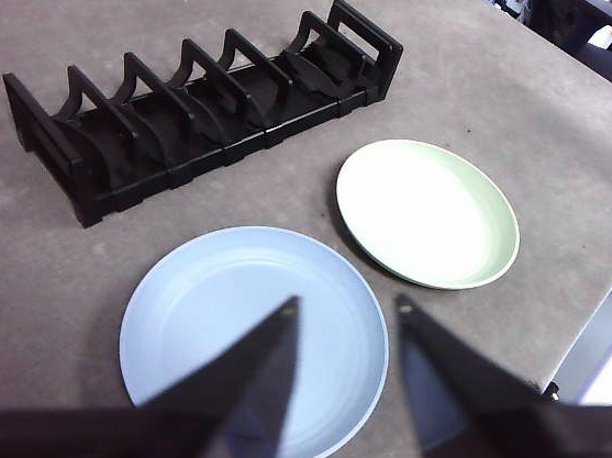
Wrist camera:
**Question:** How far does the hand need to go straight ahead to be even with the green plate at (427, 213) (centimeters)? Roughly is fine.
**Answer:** 39cm more.

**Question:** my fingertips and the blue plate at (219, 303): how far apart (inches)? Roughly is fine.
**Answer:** 12in from the fingertips.

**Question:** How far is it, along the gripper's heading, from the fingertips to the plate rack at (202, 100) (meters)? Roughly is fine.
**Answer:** Looks like 0.42m.

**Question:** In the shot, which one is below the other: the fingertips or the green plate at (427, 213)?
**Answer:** In the shot, the fingertips are below the green plate at (427, 213).

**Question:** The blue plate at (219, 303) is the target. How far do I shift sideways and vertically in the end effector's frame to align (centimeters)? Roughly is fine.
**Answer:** Move the gripper 11cm left and 14cm down.

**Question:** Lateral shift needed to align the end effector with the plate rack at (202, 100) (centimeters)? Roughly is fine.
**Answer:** That's 15cm left.

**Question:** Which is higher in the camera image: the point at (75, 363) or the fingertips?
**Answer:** The fingertips are higher in the camera image.

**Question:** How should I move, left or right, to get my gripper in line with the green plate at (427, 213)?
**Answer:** Right!

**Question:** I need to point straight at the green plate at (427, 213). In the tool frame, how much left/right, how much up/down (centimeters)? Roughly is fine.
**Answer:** Move 9cm right and 12cm down.

